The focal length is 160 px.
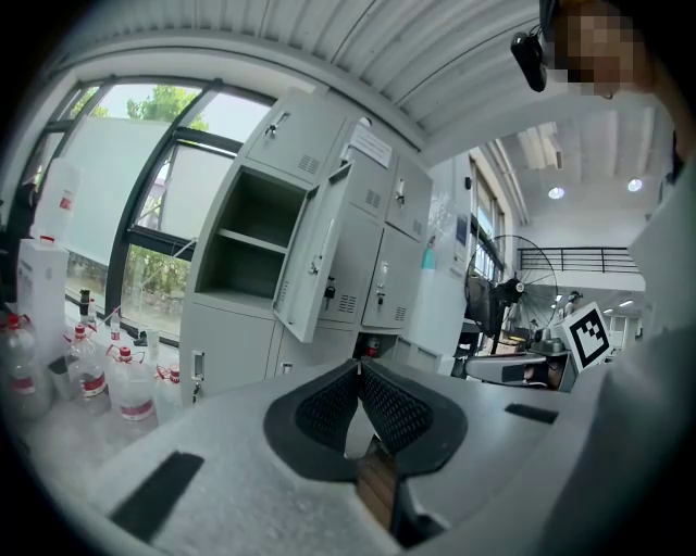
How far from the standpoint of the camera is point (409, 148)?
1387 millimetres

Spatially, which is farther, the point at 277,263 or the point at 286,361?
the point at 277,263

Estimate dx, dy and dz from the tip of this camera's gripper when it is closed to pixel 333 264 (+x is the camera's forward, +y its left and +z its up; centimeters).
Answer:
(46.3, 7.9, 10.6)

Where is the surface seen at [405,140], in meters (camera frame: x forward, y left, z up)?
(1.357, -0.531, 1.434)

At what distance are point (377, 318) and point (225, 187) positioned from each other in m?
0.73

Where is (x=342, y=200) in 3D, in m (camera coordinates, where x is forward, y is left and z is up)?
(0.350, 0.026, 0.179)

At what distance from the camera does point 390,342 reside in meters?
0.83

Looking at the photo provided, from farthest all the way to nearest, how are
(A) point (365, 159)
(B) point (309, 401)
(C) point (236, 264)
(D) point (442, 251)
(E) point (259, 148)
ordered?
1. (D) point (442, 251)
2. (C) point (236, 264)
3. (A) point (365, 159)
4. (E) point (259, 148)
5. (B) point (309, 401)

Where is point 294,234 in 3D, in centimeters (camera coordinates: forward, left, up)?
(50.2, 19.1, 14.6)

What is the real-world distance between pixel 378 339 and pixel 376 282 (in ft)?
1.32

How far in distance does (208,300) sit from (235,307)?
8.4cm

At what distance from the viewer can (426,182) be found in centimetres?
82.5

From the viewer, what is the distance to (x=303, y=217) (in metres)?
0.51

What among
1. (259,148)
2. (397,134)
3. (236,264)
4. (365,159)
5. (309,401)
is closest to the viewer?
(309,401)

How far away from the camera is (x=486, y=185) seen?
11.495ft

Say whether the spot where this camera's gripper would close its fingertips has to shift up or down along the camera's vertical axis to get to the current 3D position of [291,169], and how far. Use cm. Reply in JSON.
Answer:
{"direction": "up", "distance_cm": 42.9}

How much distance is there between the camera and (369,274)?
65.3cm

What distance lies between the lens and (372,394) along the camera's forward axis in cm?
9.0

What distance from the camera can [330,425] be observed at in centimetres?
7.0

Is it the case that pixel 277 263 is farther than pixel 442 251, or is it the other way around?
pixel 442 251

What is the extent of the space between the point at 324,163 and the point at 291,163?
0.12m

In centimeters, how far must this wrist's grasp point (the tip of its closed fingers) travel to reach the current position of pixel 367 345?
83.9

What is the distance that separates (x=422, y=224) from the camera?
0.81 meters

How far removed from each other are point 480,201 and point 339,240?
4318 mm

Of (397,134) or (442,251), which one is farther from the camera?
(397,134)

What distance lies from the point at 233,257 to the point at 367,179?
2.431 ft

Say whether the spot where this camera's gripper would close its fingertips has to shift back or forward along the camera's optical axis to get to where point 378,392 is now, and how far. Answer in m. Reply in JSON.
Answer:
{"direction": "back", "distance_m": 0.026}
